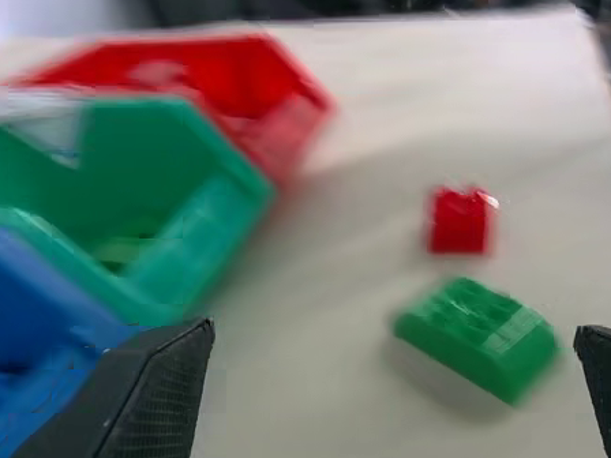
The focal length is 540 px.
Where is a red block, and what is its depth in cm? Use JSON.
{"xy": [461, 216], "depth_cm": 26.2}
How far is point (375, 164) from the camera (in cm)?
36.2
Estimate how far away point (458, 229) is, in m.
0.265
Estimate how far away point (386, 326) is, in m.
0.238
